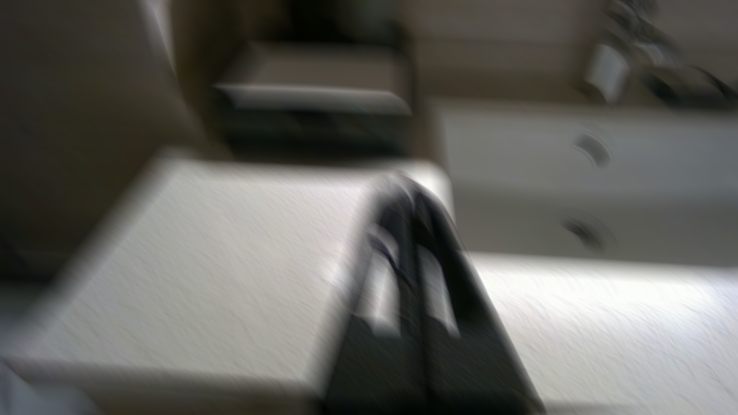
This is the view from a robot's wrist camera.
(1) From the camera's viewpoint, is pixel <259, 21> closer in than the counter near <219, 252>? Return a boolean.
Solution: False
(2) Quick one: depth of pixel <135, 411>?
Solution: ~12.3 inches.
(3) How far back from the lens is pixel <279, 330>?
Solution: ~11.9 inches.
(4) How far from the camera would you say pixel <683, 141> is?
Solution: ~23.2 inches.
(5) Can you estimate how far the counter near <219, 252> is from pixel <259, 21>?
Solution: ~17.8 inches.
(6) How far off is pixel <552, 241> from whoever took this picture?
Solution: ~22.5 inches.
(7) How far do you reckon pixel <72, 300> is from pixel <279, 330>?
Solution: ~6.8 inches.
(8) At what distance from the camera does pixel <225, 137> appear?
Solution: ~18.7 inches.
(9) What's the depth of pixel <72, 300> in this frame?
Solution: ~12.7 inches.
